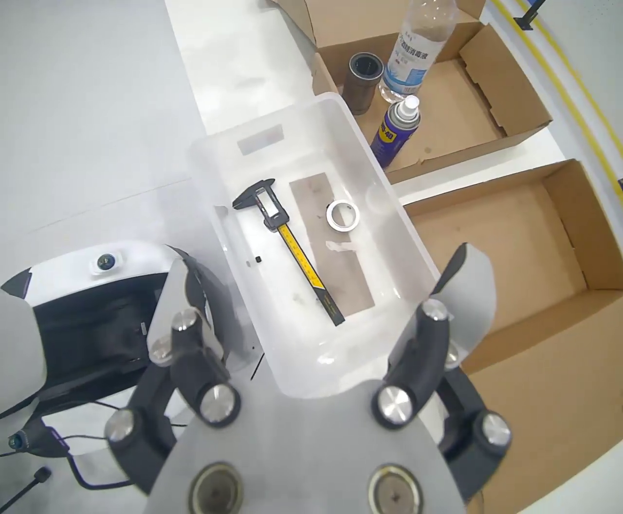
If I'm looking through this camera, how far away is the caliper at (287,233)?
0.333 m
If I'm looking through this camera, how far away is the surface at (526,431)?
0.271 m
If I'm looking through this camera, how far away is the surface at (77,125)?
1.129 m
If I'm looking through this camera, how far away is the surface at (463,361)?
0.285 m
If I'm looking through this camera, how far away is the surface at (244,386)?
0.061 m
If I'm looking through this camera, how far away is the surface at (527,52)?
1.551 m
